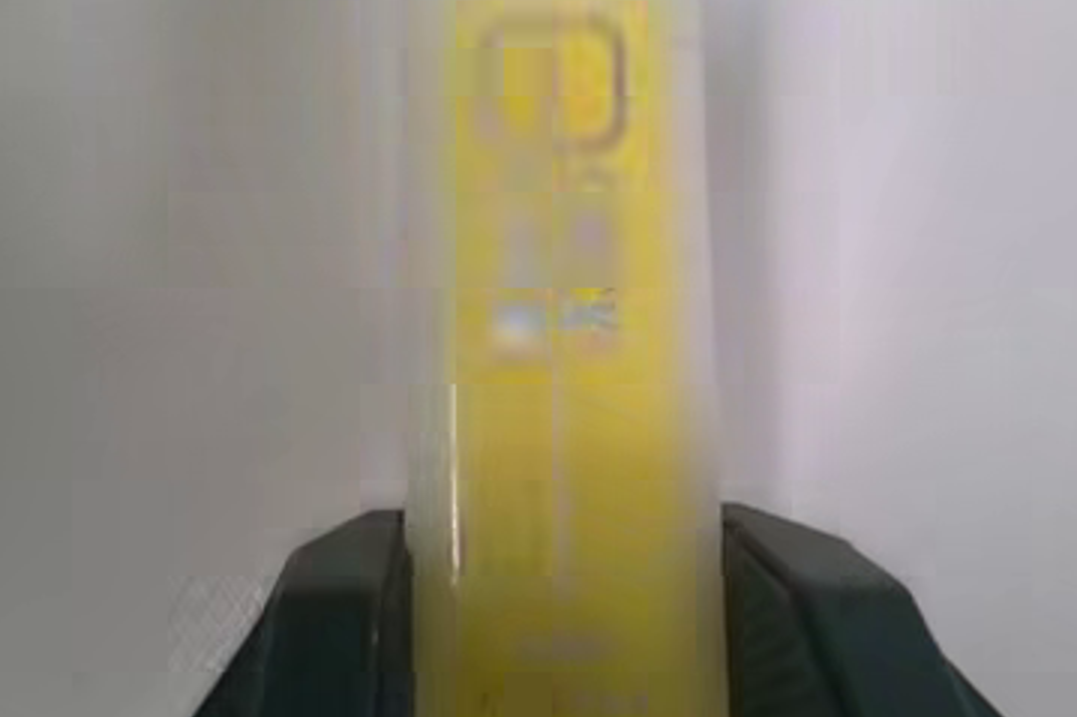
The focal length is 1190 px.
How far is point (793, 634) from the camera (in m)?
0.071
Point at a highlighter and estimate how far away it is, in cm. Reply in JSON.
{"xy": [562, 355], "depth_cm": 8.4}
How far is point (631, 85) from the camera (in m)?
0.084
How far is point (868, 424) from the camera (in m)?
0.129
